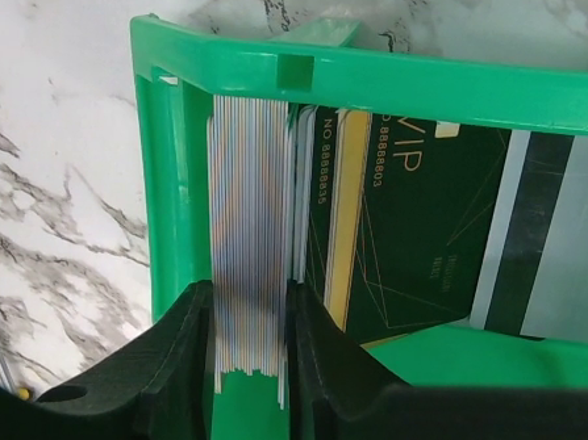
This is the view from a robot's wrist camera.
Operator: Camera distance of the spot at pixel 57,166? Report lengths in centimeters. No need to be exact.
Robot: The camera is 21 centimeters from the spot at pixel 57,166.
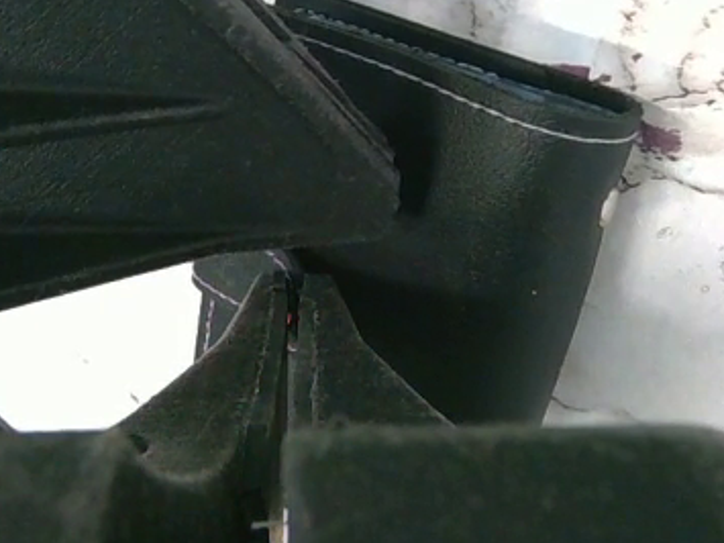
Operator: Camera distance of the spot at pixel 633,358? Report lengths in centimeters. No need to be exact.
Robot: The camera is 14 centimeters from the spot at pixel 633,358.
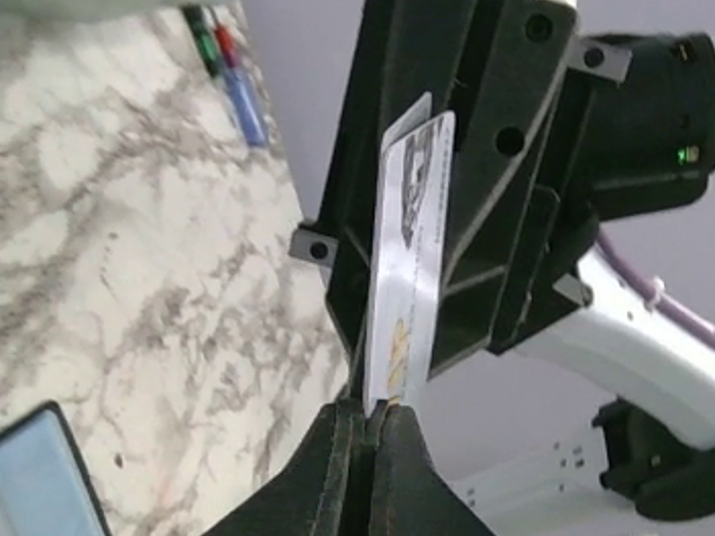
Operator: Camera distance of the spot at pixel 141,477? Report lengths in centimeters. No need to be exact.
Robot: The camera is 55 centimeters from the spot at pixel 141,477.
